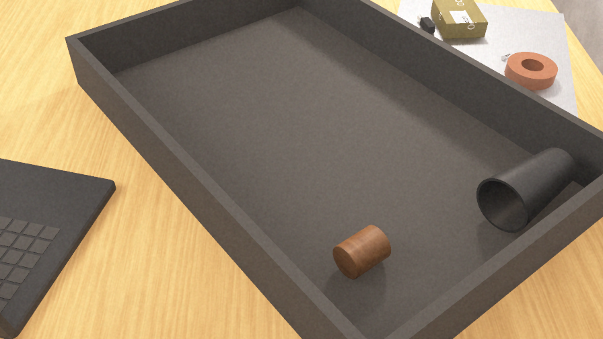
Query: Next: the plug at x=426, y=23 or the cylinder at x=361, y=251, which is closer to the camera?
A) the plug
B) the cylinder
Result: B
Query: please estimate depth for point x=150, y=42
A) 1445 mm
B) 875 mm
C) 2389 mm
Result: B
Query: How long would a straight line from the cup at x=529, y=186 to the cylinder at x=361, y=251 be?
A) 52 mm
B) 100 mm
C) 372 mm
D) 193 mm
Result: D
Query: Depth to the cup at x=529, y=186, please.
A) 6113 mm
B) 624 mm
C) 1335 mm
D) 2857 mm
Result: B
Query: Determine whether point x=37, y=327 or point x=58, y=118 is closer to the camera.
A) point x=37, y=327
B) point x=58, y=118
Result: A
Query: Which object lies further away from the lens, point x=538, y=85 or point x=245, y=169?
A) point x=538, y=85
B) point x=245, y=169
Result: A
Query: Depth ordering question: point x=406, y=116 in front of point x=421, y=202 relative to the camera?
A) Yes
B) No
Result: B
